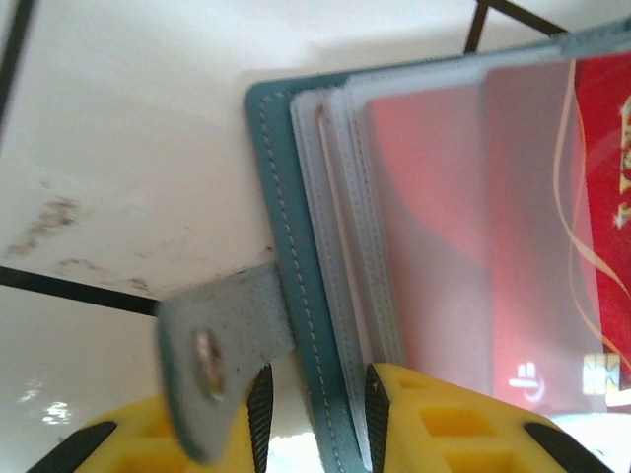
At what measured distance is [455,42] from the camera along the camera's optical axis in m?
0.10

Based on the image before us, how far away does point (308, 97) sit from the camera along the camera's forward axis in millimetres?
91

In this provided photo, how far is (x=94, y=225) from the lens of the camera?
85 mm

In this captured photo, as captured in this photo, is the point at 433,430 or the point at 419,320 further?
the point at 419,320

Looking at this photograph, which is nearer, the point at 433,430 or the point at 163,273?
the point at 433,430

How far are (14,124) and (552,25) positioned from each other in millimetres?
137

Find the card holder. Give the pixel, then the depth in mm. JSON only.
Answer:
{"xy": [278, 177], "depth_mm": 91}

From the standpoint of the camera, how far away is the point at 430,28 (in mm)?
100

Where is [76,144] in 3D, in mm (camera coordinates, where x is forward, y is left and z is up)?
(83, 51, 20)

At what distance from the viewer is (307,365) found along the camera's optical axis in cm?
9.5

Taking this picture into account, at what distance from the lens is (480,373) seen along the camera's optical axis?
0.09 meters

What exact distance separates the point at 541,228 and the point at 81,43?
0.11 m

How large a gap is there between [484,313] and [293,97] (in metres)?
0.07

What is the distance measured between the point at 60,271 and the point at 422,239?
81 mm

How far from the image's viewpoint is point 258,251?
0.310 ft

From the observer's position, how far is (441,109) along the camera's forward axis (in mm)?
86

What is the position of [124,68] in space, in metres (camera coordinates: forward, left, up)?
(0.084, 0.041, 0.037)
